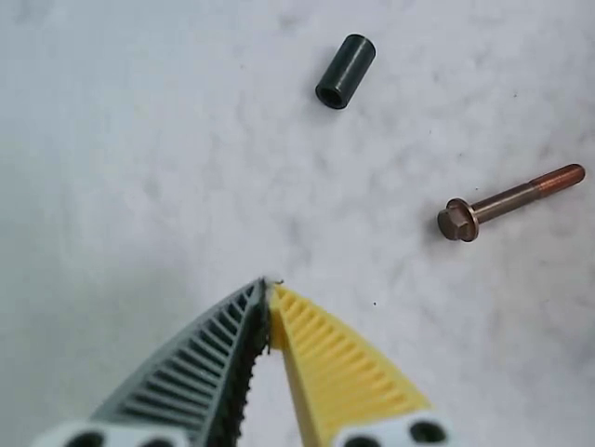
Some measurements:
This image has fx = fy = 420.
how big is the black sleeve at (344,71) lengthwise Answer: It's 3.5 centimeters long.
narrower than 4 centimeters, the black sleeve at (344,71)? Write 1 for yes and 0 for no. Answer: 1
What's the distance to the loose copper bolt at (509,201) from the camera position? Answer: It's about 17.5 centimeters away.
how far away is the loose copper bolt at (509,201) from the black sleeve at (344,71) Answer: 9.0 centimeters
